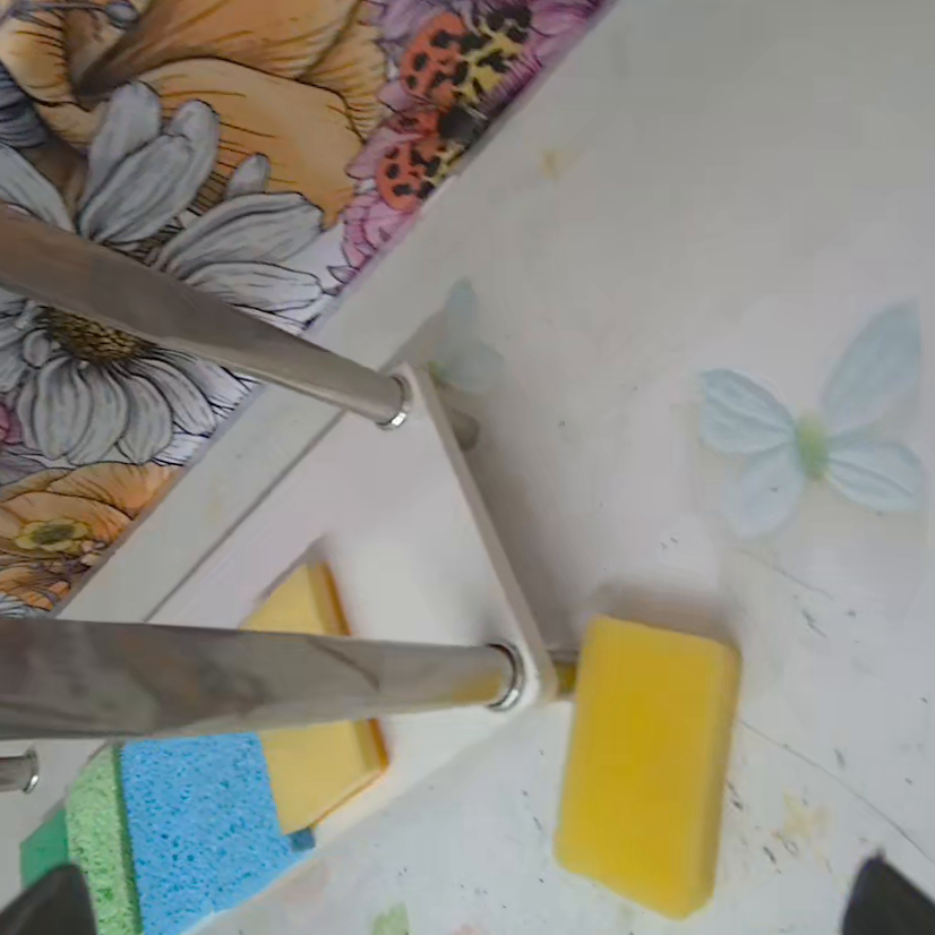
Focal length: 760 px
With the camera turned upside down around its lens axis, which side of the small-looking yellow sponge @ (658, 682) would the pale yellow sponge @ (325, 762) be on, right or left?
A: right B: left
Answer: A: right
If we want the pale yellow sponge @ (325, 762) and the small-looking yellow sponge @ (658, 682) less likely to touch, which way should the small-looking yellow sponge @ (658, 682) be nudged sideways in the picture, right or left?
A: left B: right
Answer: B: right
